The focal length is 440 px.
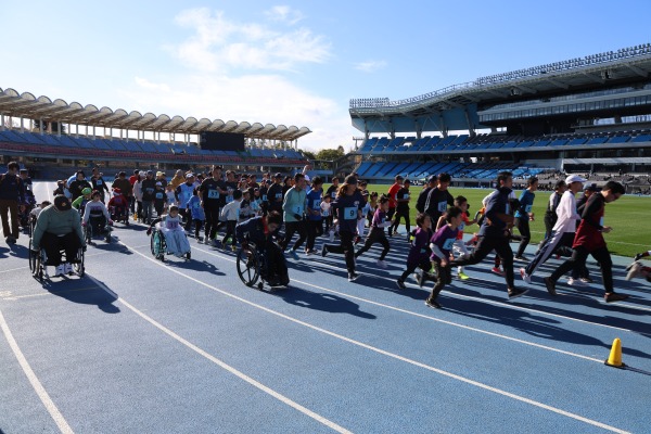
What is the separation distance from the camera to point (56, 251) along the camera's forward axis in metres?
7.98

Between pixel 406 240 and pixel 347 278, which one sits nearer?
pixel 347 278

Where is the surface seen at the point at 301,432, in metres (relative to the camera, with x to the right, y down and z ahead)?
(-0.20, 1.74, 3.57)

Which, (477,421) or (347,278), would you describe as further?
(347,278)

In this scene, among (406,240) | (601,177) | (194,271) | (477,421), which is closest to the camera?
(477,421)

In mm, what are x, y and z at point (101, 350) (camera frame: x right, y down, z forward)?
(-2559, 1530, 5066)

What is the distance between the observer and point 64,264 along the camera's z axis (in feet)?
27.1

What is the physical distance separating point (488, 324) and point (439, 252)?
3.97 feet

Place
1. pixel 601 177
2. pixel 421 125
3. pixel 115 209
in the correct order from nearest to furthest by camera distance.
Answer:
1. pixel 115 209
2. pixel 601 177
3. pixel 421 125

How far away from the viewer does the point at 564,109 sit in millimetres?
57844

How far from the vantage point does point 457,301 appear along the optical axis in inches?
285

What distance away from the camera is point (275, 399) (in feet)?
13.3

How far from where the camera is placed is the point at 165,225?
10.3 meters

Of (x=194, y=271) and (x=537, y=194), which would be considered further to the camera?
(x=537, y=194)

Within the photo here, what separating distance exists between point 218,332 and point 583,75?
59221 mm

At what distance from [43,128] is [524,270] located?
76.5 m

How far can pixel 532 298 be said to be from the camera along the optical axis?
7.38 meters

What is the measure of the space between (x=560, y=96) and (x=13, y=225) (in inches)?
2505

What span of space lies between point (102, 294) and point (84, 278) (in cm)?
136

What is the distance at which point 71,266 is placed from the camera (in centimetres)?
833

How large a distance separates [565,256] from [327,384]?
905 centimetres

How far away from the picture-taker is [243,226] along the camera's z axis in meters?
7.82

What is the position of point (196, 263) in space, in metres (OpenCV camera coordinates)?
(-2.90, 1.04, 10.01)
